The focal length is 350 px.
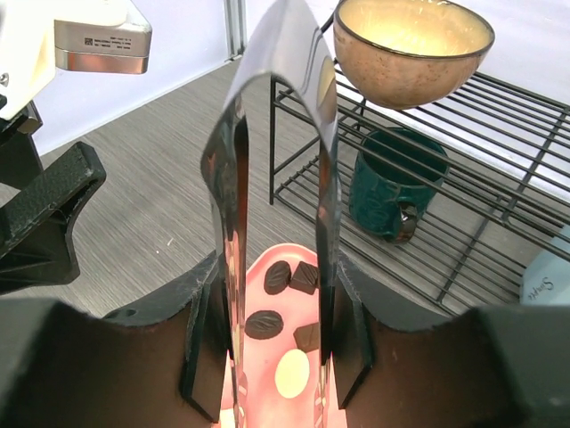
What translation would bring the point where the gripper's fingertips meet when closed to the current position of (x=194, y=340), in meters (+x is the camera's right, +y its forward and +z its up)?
(-0.018, -0.070, -0.011)

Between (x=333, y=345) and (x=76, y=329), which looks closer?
(x=76, y=329)

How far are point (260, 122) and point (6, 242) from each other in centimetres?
40.9

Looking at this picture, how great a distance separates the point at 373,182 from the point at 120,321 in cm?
29.5

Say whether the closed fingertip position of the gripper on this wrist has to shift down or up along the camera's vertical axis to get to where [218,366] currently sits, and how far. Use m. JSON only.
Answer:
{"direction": "down", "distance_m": 0.029}

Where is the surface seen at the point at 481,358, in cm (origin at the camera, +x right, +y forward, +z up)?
(2.1, 3.7, -1.5)

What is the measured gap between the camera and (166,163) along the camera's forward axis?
0.464 m

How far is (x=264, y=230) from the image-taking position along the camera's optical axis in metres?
0.399

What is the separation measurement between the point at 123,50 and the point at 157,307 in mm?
134

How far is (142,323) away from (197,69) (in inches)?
27.44

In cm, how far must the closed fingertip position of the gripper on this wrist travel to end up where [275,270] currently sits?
20.1

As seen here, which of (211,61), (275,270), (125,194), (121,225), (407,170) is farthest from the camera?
(211,61)

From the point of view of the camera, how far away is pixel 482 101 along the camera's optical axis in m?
0.454

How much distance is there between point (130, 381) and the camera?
54 millimetres

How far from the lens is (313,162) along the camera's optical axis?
454 millimetres

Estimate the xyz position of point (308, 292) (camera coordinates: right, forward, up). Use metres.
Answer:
(0.022, 0.347, -0.078)

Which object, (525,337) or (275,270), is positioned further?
(275,270)

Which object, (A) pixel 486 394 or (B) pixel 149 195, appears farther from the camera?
(B) pixel 149 195

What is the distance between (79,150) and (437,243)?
0.355 meters

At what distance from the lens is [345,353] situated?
9.6 cm

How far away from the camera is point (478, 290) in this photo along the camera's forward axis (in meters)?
0.353

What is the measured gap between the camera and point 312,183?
44.2 cm

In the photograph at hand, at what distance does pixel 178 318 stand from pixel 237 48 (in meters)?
0.724

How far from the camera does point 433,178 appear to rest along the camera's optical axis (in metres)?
0.337

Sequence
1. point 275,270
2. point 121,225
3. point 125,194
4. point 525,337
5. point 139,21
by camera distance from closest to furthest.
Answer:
point 525,337 → point 139,21 → point 275,270 → point 121,225 → point 125,194

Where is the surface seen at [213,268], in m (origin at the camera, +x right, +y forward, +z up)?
(-0.024, 0.112, -0.018)

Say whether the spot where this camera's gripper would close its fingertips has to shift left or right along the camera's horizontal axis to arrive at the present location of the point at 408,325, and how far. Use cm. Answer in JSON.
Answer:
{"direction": "right", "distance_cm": 2.6}
